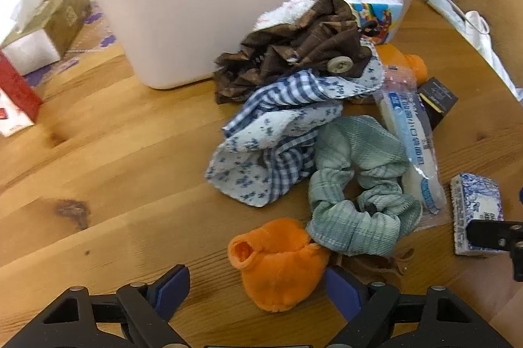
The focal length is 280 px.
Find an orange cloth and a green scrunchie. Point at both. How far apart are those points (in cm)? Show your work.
Orange cloth: pixel (280, 264), depth ≈ 15.0 cm
Green scrunchie: pixel (356, 141), depth ≈ 16.2 cm
Difference in the image plane ≈ 8.7 cm
Depth difference = 16.2 − 15.0 = 1.2 cm
Straight-line distance = √(difference in the image plane² + depth difference²) = √(8.7² + 1.2²) = 8.8 cm
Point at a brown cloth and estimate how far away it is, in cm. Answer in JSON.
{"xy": [328, 32], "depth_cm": 12.0}
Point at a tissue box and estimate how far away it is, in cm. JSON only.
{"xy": [48, 35], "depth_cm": 22.1}
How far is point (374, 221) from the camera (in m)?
0.141
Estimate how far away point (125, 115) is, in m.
0.222
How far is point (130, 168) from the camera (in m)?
0.203
